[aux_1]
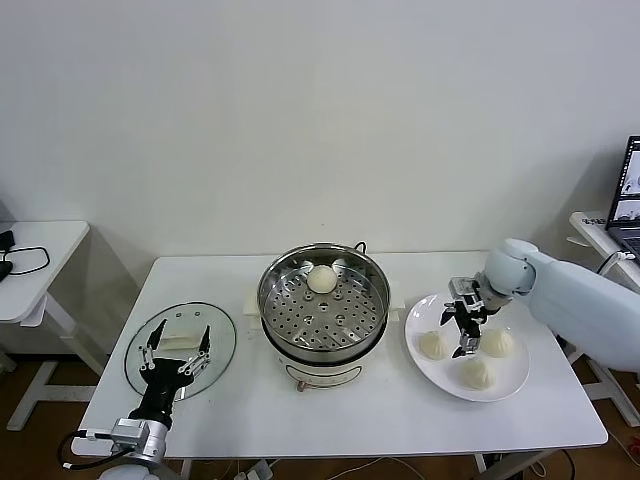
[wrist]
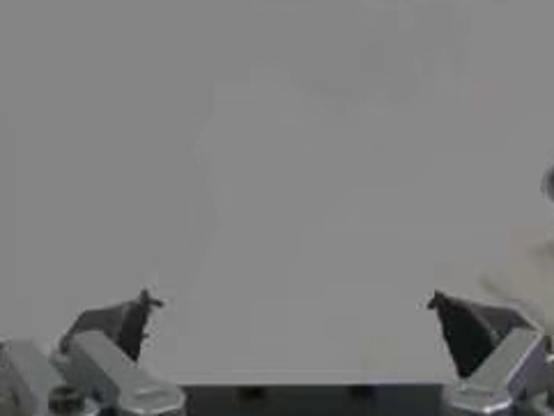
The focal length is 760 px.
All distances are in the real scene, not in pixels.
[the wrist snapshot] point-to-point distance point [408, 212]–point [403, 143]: 6.0cm.
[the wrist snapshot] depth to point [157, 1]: 60.1cm.
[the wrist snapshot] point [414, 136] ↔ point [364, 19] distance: 10.8cm.
